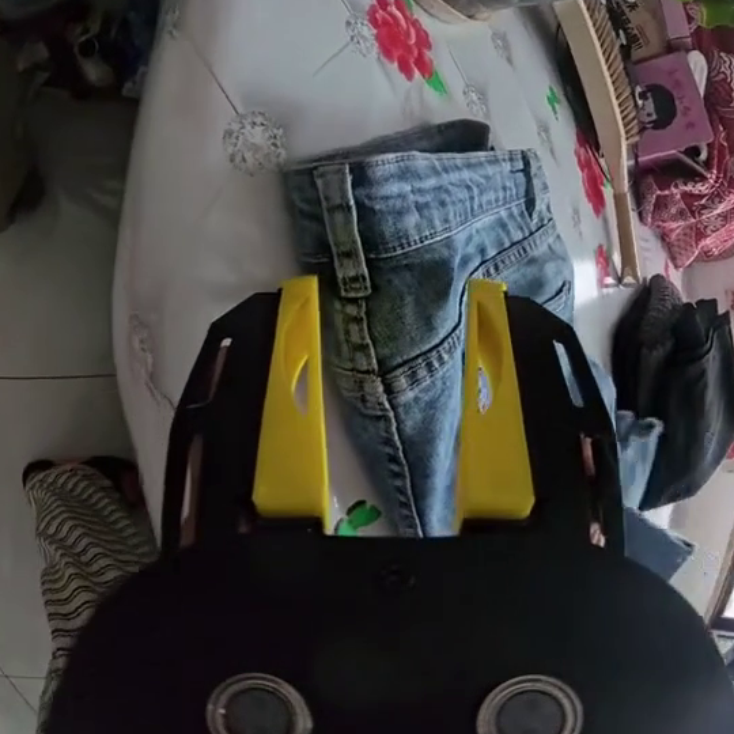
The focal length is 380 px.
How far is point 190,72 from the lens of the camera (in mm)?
152

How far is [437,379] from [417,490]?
0.066 m

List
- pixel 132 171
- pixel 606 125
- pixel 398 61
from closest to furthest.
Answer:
1. pixel 132 171
2. pixel 398 61
3. pixel 606 125

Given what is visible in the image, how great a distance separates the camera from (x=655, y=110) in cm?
55.6

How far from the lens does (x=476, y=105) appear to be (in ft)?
0.991

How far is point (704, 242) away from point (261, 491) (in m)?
1.485

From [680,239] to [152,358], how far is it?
147.4cm

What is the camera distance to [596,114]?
1.469 feet

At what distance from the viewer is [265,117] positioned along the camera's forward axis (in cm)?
17.5

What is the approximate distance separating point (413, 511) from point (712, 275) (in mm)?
2043

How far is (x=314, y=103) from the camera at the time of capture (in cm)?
19.1

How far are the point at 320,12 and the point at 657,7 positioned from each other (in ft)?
3.185

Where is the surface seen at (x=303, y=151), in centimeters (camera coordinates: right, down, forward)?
(-3.9, -12.0, 19.3)

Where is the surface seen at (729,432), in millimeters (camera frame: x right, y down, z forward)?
(775, 197, 606)

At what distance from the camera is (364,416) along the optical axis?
7.96 inches

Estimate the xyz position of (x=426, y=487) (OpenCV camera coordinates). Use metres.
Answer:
(0.032, 0.068, 0.212)

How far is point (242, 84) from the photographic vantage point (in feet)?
0.536

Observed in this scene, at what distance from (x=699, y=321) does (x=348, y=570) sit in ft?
2.703

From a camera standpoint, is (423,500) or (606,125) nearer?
(423,500)

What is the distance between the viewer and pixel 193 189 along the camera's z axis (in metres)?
0.165

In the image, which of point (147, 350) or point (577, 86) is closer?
point (147, 350)

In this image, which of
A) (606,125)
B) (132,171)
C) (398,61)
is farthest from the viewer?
(606,125)

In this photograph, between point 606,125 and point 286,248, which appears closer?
point 286,248
